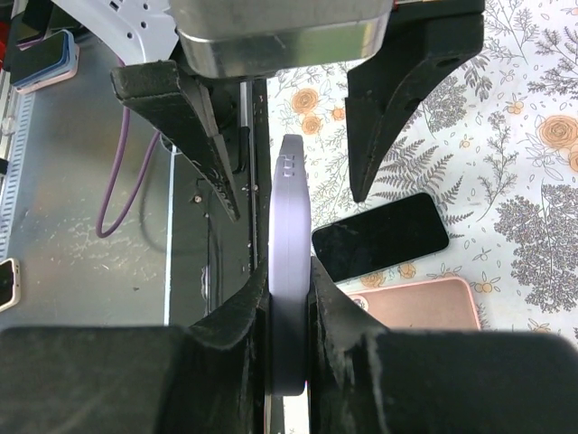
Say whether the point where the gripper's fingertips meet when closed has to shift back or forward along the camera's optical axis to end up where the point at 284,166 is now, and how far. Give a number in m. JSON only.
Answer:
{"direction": "back", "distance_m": 0.019}

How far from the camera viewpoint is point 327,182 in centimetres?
45.0

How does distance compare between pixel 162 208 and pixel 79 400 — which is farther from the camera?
pixel 162 208

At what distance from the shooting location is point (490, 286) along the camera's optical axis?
0.36m

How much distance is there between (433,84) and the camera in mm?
145

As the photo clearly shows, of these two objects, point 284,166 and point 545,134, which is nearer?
point 284,166

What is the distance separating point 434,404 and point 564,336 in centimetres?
40.0

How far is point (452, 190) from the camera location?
39.7cm

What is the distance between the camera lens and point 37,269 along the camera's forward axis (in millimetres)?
572

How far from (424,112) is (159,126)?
1.229 feet

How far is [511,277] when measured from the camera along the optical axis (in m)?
0.36

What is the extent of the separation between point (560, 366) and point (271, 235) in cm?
7.8

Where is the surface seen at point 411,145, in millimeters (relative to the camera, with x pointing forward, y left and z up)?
(427, -144, 91)

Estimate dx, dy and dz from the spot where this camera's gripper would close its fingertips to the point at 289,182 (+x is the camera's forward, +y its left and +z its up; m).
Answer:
(-0.034, -0.001, 0.032)

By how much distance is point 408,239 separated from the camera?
39.2cm

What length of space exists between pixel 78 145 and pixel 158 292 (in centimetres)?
33.3

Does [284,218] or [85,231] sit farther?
[85,231]

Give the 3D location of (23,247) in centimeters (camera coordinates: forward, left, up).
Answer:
(59.7, 46.0, -4.5)

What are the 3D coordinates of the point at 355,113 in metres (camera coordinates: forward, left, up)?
(0.192, -0.034, 0.058)

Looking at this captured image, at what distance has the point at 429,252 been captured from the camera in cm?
38.3

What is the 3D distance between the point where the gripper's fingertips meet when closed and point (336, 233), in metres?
0.28

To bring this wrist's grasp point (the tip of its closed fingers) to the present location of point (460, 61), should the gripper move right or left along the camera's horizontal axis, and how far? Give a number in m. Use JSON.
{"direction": "right", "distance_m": 0.064}

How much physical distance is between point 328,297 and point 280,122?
430 mm

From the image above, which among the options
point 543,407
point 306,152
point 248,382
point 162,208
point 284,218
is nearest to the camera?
point 543,407

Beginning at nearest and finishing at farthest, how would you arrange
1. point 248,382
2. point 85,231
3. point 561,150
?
point 248,382 < point 561,150 < point 85,231

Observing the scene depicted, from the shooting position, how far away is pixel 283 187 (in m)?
0.11

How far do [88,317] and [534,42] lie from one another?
68.8 cm
